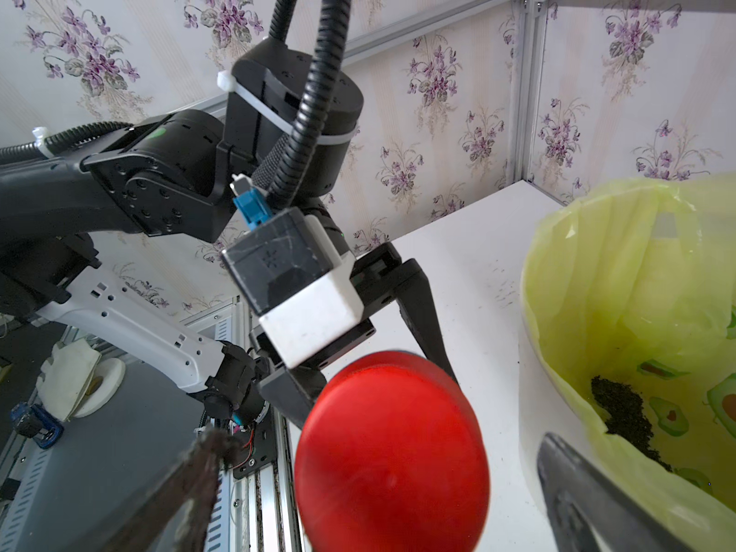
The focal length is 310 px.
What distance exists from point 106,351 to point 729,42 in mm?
1276

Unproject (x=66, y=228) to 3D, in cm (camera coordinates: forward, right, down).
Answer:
(23.5, -22.2, -3.3)

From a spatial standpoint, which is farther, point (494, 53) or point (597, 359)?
point (494, 53)

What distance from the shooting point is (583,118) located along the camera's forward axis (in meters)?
0.610

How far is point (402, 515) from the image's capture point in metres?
0.094

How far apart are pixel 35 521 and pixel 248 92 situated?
2.578 ft

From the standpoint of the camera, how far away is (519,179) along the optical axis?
2.733 ft

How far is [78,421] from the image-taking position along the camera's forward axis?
657mm

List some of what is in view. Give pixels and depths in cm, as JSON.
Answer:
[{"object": "lined bin", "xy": [648, 296], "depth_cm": 30.6}]

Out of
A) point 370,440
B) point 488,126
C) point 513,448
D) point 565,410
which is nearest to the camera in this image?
point 370,440

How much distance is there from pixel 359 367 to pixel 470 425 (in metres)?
0.039

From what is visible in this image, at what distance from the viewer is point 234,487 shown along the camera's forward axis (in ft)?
1.599

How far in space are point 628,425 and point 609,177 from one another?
1.479 feet

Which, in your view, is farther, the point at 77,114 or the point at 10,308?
the point at 77,114

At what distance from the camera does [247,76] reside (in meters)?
0.149

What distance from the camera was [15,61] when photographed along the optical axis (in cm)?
45.2

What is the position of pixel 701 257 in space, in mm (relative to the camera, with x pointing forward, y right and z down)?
(257, 286, -15)

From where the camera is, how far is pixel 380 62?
59.7cm
